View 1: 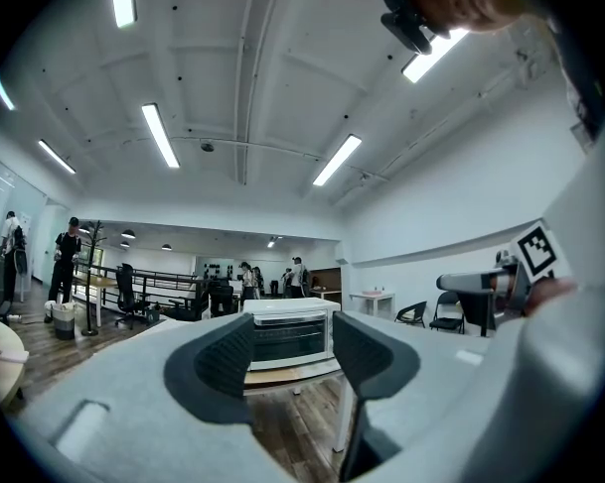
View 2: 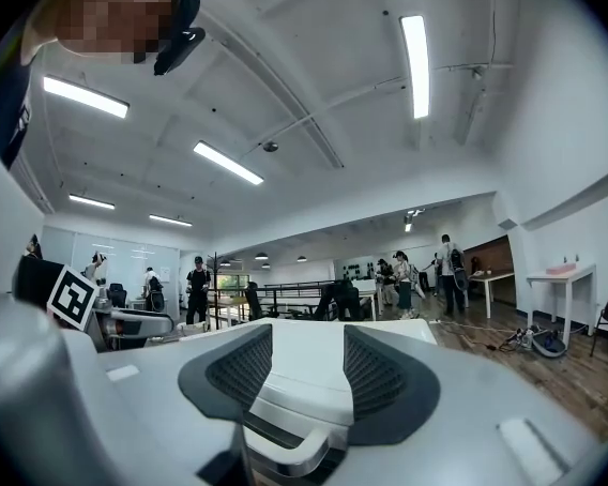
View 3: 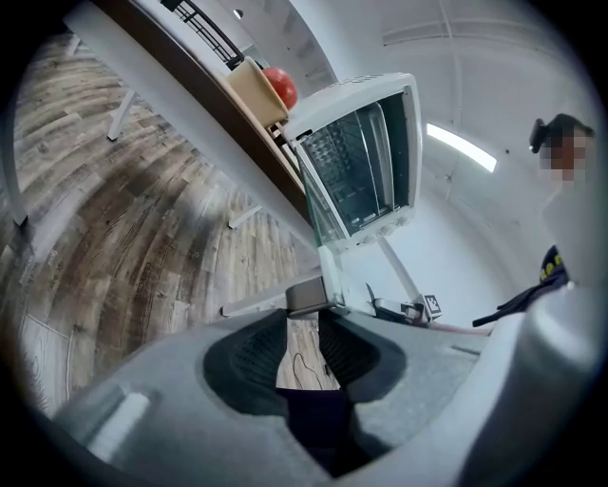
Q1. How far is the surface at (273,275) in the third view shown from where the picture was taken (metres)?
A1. 1.40 meters

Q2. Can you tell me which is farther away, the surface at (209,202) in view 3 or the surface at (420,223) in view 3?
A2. the surface at (420,223) in view 3

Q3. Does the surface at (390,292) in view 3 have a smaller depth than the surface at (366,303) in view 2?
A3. yes

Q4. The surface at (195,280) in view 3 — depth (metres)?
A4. 0.66 meters

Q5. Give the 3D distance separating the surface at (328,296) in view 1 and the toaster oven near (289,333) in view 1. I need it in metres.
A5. 4.08 meters

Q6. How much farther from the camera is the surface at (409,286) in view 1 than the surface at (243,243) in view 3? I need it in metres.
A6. 1.19 meters

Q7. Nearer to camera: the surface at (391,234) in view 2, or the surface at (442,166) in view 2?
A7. the surface at (442,166) in view 2

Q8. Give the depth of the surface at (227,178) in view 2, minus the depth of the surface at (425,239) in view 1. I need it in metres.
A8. 1.44 meters

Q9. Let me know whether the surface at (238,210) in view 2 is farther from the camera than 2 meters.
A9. yes

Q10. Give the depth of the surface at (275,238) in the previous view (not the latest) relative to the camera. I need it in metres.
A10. 3.81 meters

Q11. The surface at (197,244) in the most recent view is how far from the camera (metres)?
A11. 0.78 meters

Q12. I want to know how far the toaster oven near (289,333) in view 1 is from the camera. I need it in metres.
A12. 0.56 meters

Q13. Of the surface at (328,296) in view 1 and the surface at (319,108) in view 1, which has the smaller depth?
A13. the surface at (319,108) in view 1

